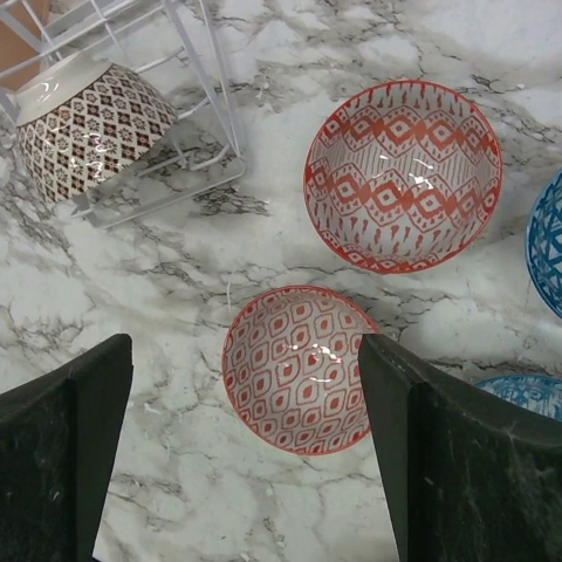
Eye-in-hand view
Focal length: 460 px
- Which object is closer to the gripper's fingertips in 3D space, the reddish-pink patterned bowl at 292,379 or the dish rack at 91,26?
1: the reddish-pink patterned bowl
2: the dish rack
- 1
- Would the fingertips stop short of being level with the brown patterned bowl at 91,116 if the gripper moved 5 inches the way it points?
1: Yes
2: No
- 1
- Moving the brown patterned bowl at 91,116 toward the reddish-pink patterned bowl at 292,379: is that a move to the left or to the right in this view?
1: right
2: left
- 1
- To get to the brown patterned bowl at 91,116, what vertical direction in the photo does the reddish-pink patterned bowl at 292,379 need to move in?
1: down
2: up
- 2
